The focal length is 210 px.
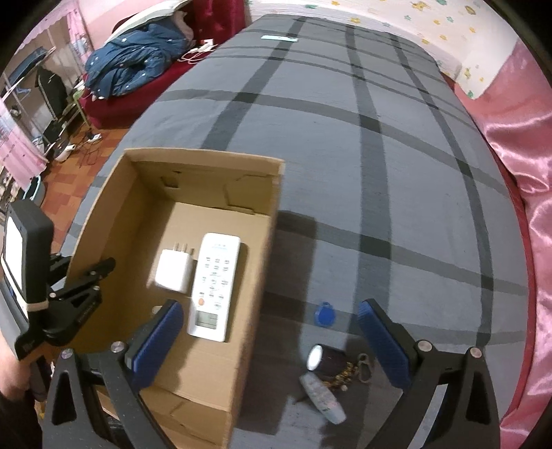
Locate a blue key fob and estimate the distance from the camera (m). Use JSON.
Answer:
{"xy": [325, 313], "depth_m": 0.260}

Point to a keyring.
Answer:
(346, 374)

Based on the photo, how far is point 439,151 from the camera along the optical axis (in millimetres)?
386

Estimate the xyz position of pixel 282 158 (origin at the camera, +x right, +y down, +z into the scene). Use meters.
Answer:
(0.017, -0.142, 0.351)

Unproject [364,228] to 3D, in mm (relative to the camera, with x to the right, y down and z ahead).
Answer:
(142, -18, 305)

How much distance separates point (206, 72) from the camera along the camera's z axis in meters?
0.493

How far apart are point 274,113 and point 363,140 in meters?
0.199

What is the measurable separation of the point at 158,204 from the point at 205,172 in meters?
0.129

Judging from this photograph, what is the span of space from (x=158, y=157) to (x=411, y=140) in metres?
0.528

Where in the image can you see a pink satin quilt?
(518, 166)

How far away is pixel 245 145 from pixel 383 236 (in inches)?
11.15

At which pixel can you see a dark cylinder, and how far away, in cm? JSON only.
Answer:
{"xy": [326, 359], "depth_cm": 21.5}

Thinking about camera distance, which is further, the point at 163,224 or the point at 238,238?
the point at 163,224

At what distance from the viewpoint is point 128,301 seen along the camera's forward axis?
252mm

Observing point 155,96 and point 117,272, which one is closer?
point 117,272

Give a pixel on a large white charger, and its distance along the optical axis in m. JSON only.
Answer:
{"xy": [174, 271], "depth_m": 0.248}

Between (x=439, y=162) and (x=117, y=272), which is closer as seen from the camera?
(x=117, y=272)

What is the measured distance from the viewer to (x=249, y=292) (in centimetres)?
26.9

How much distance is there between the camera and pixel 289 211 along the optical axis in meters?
0.313

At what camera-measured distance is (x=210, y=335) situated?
23.2cm

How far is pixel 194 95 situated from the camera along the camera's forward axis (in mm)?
431

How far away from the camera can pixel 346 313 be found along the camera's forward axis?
10.26 inches

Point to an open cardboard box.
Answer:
[262, 263]
